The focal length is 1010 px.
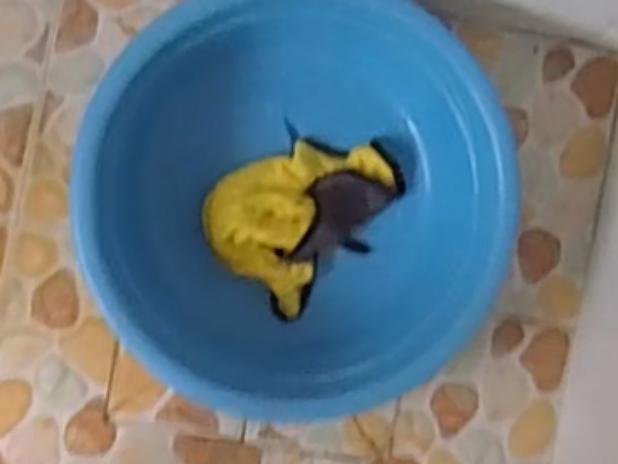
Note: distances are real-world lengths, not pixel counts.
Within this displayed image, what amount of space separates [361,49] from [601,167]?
0.301 meters

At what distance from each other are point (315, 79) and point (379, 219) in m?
0.164

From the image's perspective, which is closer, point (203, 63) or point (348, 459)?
point (203, 63)

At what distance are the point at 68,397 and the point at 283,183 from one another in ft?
1.026

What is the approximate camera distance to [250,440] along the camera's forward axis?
1.072 metres

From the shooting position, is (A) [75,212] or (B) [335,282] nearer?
(A) [75,212]

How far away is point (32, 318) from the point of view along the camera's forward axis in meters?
1.048

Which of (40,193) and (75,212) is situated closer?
(75,212)

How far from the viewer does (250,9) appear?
36.77 inches

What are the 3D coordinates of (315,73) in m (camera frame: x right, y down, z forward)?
(0.006, -0.161, 1.030)

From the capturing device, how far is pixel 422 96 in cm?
102.9

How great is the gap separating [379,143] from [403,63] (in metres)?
0.094

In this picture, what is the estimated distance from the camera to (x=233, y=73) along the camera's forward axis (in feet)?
3.232

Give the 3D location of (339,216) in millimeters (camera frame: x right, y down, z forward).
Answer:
(31, -16, 1041)

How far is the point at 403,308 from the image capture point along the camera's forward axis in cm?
103.7

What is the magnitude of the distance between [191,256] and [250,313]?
9.0 cm

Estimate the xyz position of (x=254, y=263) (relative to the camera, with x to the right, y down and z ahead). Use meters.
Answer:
(-0.056, 0.032, 1.036)

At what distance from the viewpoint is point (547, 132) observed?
1109 millimetres

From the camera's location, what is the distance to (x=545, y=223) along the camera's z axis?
1110mm

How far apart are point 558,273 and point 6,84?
2.040 ft

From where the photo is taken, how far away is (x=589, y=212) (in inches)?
43.43
